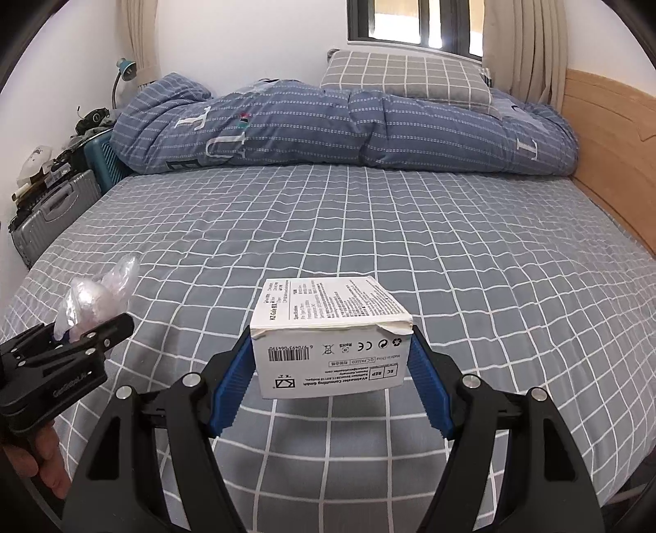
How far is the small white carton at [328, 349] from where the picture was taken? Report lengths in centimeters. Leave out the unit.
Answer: 9.5
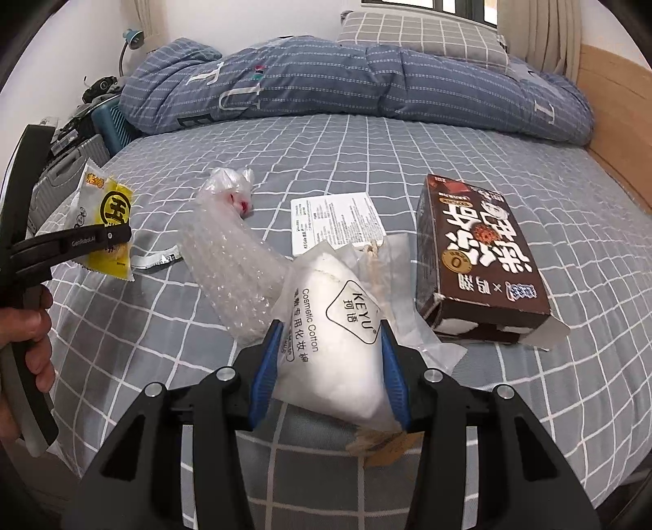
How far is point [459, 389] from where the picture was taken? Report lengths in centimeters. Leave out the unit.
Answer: 6.5
